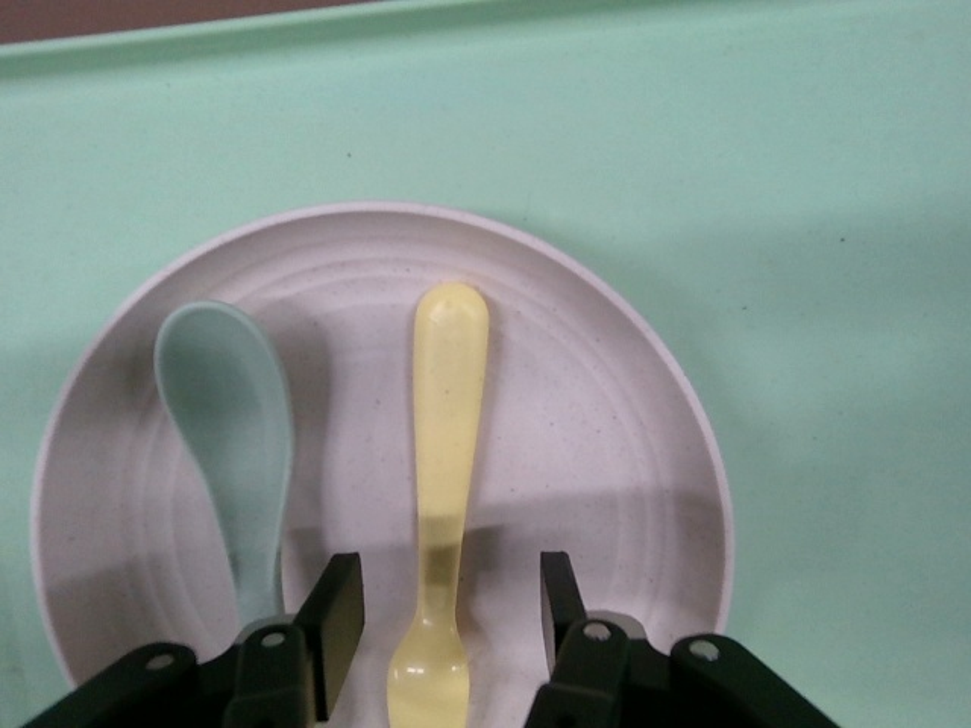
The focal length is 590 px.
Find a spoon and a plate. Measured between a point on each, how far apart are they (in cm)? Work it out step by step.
Spoon: pixel (220, 378), depth ~ 16.9 cm
Plate: pixel (598, 463), depth ~ 18.5 cm
Difference across the image ~ 11.5 cm
Depth difference = 18.5 - 16.9 = 1.6 cm
Straight-line distance = sqrt(difference across the image**2 + depth difference**2) = sqrt(11.5**2 + 1.6**2) = 11.6 cm
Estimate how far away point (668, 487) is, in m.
0.181
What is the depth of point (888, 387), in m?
0.181
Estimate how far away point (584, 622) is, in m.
0.118
